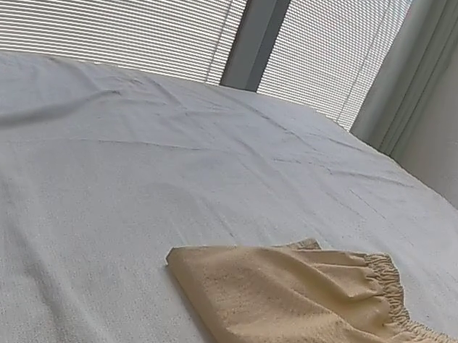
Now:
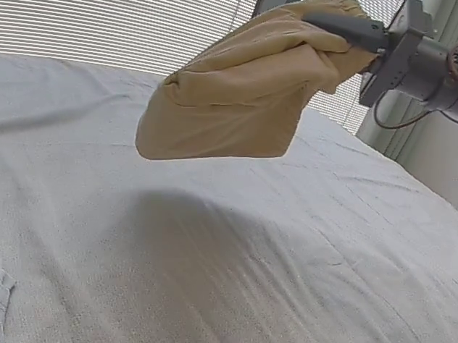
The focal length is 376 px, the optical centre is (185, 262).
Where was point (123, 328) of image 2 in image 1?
[110, 328]
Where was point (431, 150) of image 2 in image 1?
[425, 144]
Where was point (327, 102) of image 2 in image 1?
[319, 98]
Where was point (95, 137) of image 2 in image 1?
[84, 134]
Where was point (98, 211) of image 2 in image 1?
[85, 209]
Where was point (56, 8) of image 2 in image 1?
[47, 5]
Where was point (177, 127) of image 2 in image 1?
moved
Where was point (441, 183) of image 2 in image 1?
[436, 179]
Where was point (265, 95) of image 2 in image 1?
moved
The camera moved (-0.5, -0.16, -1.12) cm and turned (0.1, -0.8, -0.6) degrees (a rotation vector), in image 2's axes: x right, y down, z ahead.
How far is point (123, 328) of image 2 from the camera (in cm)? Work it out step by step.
In image 1: (110, 328)
Lens distortion: small
Corrected for the turn = (110, 328) rotated by (-0.1, 0.8, 0.6) degrees = (115, 328)
Disparity in x = 115 − 123 = -8 px, too small to triangulate
Depth by eye ≈ 30.6 cm
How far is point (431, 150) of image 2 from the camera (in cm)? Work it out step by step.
In image 1: (425, 144)
Lens distortion: too large to triangulate
Depth by eye ≈ 173.7 cm
